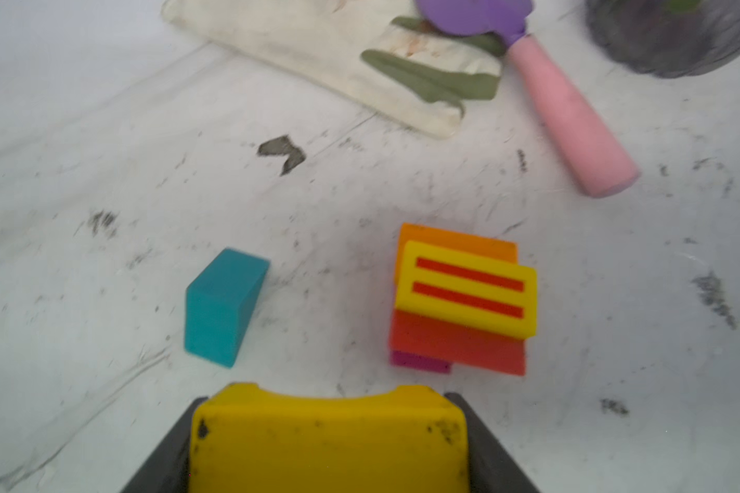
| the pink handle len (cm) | 10.2 |
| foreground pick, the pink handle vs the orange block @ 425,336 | orange block |
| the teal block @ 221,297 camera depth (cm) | 17.5 |
